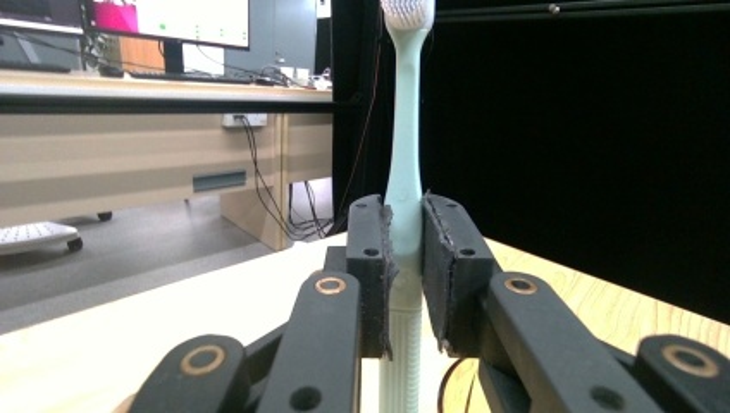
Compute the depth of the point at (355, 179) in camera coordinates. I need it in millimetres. Approx. 1503 millimetres.
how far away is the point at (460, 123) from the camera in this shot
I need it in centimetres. Approx. 126.2 centimetres.
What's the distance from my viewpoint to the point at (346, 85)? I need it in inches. Approx. 55.6 inches.
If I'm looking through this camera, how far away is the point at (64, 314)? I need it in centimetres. Approx. 122.1 centimetres.
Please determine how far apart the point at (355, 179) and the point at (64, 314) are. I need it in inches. Approx. 43.1 inches.
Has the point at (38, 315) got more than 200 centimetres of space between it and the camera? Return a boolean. False
